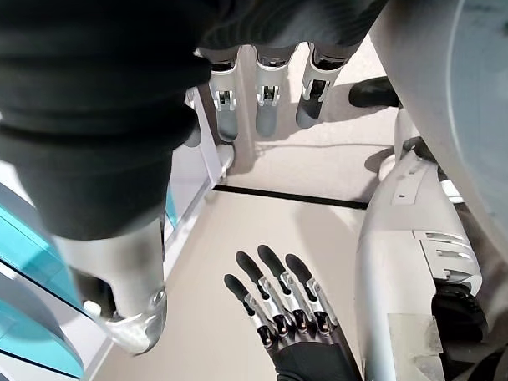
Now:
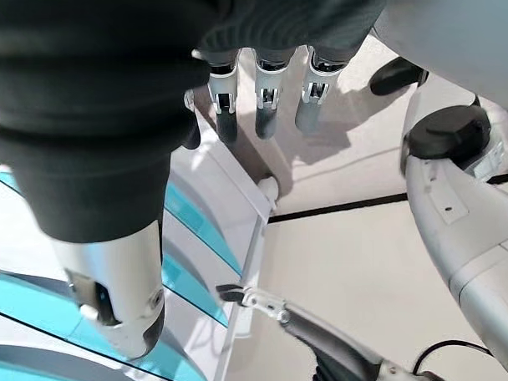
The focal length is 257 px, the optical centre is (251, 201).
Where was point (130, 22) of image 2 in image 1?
on the gripper
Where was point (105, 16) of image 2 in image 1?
on the gripper
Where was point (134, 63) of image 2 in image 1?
on the gripper
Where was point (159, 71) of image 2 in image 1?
on the gripper
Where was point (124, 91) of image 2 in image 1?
on the gripper
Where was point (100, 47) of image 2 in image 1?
on the gripper
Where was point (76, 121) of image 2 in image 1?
on the gripper
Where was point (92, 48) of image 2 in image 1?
on the gripper
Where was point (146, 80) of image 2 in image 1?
on the gripper
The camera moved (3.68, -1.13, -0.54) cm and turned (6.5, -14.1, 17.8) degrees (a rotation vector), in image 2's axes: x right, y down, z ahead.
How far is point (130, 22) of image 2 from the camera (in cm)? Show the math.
Same point in image 1: it moves with the camera, so can't triangulate
Estimated depth ~ 4.1 cm
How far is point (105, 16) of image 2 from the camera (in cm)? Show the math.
Same point in image 1: it moves with the camera, so can't triangulate
Estimated depth ~ 3.9 cm
